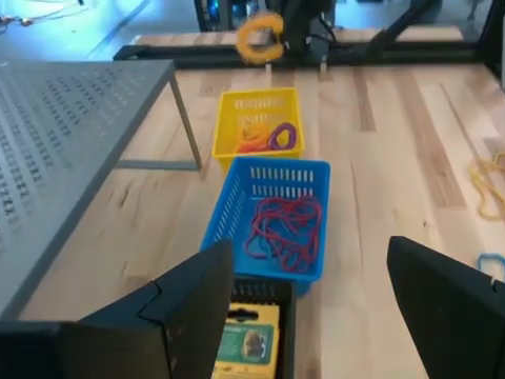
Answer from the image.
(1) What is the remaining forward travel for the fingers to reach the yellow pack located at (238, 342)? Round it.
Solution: Approx. 14cm.
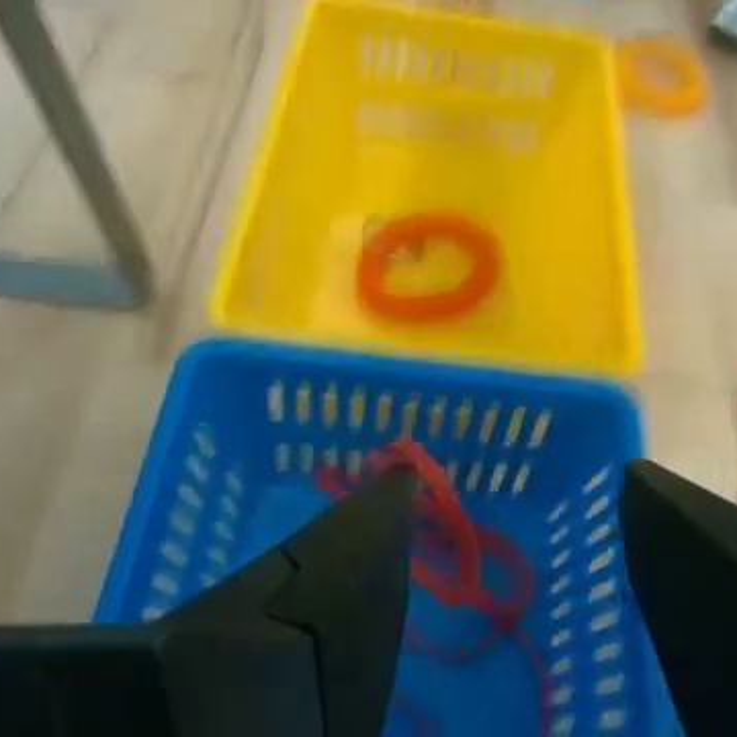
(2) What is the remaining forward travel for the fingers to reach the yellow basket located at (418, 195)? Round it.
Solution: Approx. 19cm.
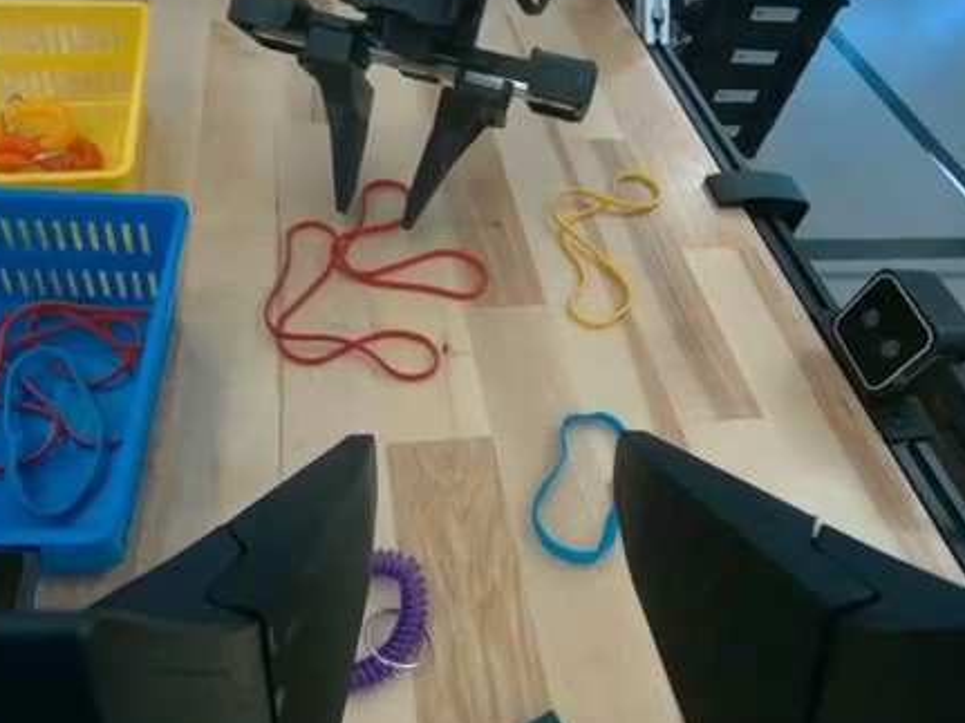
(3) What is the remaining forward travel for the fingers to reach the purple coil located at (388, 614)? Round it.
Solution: Approx. 11cm.
